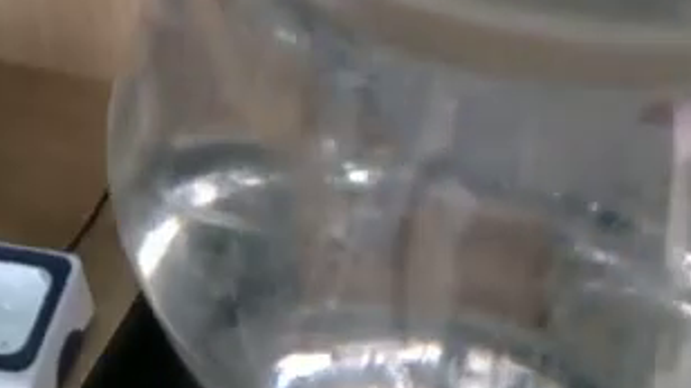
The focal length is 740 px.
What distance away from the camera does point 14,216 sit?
0.594 meters

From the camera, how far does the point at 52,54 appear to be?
707 millimetres

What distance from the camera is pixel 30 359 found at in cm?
46.1

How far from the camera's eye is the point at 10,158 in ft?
2.078
